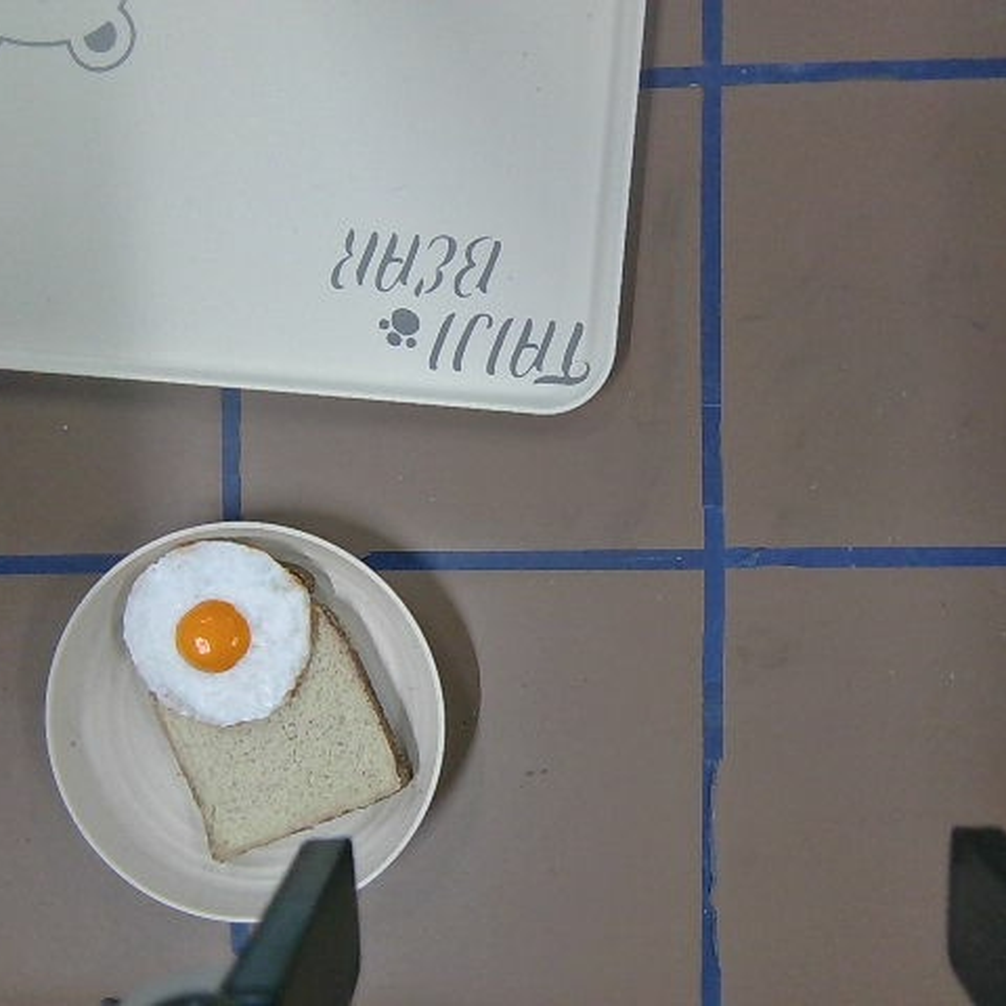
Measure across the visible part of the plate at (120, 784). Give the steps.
Actual span ~ 19.6 cm
Opposite edges: (56, 774), (433, 660)
Span in pixels = sqrt((433 - 56)**2 + (774 - 660)**2) = 394 px
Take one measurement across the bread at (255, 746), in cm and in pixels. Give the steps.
Actual span ~ 10.6 cm
Opposite edges: (187, 781), (372, 688)
Span in pixels = sqrt((372 - 187)**2 + (781 - 688)**2) = 207 px
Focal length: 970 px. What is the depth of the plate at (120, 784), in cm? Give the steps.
Depth = focal length * actual span / span in pixels = 970 * 19.6 / 394 = 48.3 cm
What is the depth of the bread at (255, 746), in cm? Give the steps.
Depth = focal length * actual span / span in pixels = 970 * 10.6 / 207 = 49.7 cm
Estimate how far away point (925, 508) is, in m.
0.48
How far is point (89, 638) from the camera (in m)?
0.48
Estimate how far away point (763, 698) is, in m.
0.49
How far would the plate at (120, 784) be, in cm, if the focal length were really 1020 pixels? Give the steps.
Depth = focal length * actual span / span in pixels = 1020 * 19.6 / 394 = 50.7 cm
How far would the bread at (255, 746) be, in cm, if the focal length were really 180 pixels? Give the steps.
Depth = focal length * actual span / span in pixels = 180 * 10.6 / 207 = 9.2 cm
